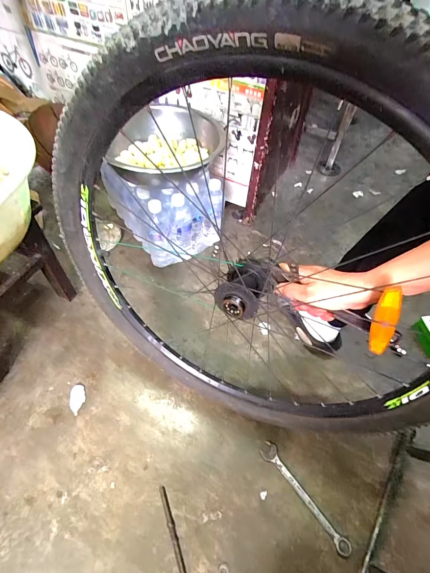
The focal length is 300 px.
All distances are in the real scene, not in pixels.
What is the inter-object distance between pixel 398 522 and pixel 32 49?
1.601 m

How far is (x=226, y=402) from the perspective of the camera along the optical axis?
0.634 metres

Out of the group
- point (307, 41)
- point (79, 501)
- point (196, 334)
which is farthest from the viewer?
point (196, 334)

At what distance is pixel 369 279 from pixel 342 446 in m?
0.423

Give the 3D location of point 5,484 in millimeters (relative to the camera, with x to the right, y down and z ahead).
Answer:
(-393, 372, 561)

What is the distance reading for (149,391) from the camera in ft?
2.221

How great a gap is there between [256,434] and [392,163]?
1.245m

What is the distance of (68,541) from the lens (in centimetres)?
51.9

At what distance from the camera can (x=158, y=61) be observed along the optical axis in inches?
10.95

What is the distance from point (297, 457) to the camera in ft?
2.007

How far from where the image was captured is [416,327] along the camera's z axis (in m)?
0.794

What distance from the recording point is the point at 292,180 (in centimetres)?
121.4

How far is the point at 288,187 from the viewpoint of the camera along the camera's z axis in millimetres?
1187

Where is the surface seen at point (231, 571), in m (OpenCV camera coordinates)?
(0.028, 0.481, 0.504)

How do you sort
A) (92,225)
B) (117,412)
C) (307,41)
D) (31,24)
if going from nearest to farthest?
(307,41) < (92,225) < (117,412) < (31,24)

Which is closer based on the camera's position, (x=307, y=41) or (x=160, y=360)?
(x=307, y=41)

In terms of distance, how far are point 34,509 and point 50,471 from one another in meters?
0.060

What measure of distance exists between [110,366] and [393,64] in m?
0.709

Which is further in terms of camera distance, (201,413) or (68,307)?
(68,307)

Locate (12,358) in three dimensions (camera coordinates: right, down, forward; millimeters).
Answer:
(-489, 173, 719)

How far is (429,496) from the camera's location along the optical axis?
58.5 cm

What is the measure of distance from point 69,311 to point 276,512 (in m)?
0.657
